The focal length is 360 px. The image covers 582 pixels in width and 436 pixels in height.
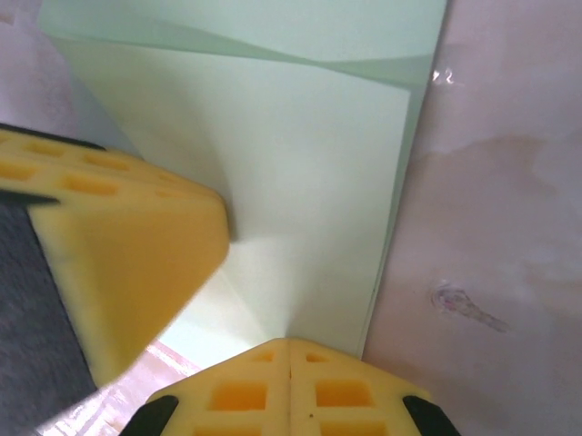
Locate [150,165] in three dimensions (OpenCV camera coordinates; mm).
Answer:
(-35, -14, 90)

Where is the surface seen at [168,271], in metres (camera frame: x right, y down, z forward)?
(-0.023, 0.009, 0.067)

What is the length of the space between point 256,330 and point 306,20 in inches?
2.89

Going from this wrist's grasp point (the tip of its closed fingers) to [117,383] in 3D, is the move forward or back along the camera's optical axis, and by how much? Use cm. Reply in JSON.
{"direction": "forward", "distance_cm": 6.3}

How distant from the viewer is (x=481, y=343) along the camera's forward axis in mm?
65

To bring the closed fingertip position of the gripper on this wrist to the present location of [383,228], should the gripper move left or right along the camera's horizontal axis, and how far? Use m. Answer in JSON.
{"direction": "right", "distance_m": 0.017}

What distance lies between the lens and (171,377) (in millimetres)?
130

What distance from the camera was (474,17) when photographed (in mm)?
49

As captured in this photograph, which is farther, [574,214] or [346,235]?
[346,235]

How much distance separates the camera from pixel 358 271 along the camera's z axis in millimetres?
73

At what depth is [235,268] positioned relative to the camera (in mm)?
91

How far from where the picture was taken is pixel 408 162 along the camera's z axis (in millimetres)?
60

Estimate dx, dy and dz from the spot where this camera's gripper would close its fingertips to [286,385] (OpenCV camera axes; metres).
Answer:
(-0.001, -0.005, -0.026)

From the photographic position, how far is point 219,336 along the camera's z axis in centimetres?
10.5

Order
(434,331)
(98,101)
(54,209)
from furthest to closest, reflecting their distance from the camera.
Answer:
(98,101) > (434,331) > (54,209)

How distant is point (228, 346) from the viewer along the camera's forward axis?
0.105 metres

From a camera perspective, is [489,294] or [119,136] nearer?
[489,294]

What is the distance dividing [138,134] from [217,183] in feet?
0.088

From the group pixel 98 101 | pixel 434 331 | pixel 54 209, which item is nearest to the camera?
pixel 54 209

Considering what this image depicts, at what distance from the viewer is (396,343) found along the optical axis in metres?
0.074

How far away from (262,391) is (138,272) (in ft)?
0.110

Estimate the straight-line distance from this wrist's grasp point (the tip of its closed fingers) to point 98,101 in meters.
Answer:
0.085

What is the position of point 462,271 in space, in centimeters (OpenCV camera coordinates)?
(3.0, 0.9, 6.2)

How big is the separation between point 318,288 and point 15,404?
0.180ft

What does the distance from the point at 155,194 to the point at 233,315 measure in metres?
0.044

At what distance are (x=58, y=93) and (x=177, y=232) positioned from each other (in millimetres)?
68
